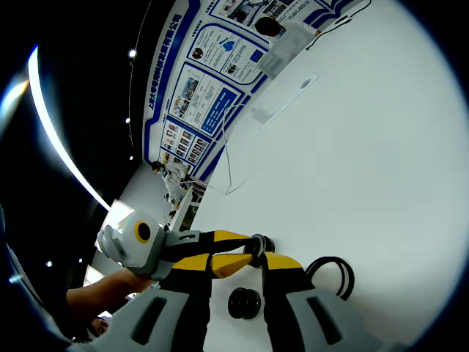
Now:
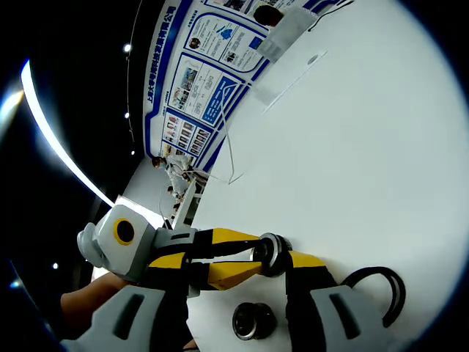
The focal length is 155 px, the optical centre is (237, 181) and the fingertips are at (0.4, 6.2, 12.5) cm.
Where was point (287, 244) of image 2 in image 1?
[271, 243]
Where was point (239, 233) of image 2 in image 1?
[235, 234]
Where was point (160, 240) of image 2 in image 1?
[170, 240]
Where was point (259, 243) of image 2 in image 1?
[250, 241]
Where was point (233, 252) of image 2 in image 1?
[230, 249]
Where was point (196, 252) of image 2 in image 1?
[201, 248]
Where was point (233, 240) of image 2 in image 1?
[230, 239]
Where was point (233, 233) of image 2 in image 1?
[230, 234]
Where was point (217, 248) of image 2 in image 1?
[217, 245]
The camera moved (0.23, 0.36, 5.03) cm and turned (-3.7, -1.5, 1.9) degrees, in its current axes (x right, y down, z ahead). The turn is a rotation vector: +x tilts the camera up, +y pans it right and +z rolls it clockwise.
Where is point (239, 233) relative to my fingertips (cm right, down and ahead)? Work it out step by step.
In image 1: (235, 234)
Lens distortion: too large to triangulate
Depth by eye ~ 15.1 cm
Right of the camera ~ 0.3 cm
Down from the camera ~ 5.2 cm
From the fingertips = (right, down, depth) - fingertips = (0.3, 5.2, 15.1) - (0.4, 6.2, 12.5) = (-0.1, -1.0, 2.6) cm
Between the fingers? no
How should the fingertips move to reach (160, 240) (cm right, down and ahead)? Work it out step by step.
In image 1: (170, 240)
Lens distortion: too large to triangulate
Depth by eye ~ 15.5 cm
Right of the camera ~ -8.9 cm
Down from the camera ~ 6.8 cm
From the fingertips = (right, down, depth) - fingertips = (-8.9, 6.8, 15.5) - (0.4, 6.2, 12.5) = (-9.3, 0.6, 3.0) cm
Between the fingers? no
